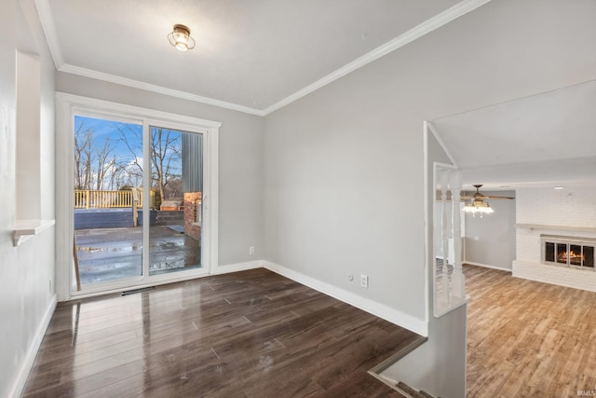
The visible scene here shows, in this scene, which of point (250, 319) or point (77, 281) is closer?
point (250, 319)

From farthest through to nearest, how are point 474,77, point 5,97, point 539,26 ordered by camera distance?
point 474,77
point 539,26
point 5,97

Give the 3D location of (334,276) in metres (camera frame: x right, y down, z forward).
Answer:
(0.43, 0.90, 2.91)

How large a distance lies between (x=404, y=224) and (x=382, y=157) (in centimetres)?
66

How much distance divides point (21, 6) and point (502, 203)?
375 inches

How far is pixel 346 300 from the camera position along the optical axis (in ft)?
9.02

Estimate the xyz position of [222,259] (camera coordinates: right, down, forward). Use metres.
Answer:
(-1.15, 0.92, 3.77)

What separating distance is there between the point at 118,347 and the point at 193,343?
0.55 metres

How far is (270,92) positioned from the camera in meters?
3.38

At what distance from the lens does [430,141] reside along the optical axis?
2.12 meters

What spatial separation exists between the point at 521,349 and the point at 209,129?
207 inches

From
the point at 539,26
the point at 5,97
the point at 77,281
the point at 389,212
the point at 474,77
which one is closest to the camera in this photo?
the point at 5,97

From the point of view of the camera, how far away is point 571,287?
18.0ft

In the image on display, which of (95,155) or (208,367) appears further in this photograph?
(95,155)

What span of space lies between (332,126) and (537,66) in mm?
1757

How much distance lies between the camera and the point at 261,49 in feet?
7.89

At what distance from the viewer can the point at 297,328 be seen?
222 centimetres

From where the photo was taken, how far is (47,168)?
231 cm

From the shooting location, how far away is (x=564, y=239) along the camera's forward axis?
5.71 metres

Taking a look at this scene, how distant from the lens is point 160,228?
3.41 metres

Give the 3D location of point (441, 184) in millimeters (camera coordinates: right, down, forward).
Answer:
(1428, -148, 2473)

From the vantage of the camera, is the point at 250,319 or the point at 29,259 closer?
the point at 29,259

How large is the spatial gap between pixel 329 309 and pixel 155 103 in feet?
10.9
